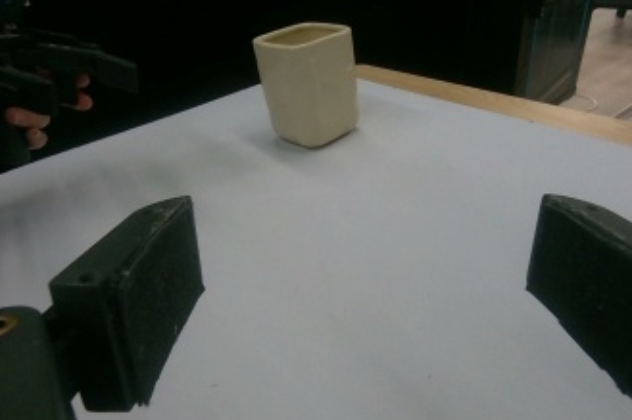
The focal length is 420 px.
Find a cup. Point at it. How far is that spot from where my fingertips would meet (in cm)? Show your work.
Where the fingertips would meet: pixel (368, 254), depth ~ 11.2 cm
Cup: pixel (304, 52), depth ~ 38.5 cm
Forward = object depth - fingertip depth = 38.5 - 11.2 = 27.3 cm
Right of the fingertips ~ -3.7 cm
Down from the fingertips ~ -17.0 cm
Total distance = sqrt(forward**2 + right**2 + down**2) = sqrt(27.3**2 + (-3.7)**2 + (-17.0)**2) = 32.4 cm
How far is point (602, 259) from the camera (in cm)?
7.9
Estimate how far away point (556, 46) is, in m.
1.538
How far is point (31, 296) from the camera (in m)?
0.311
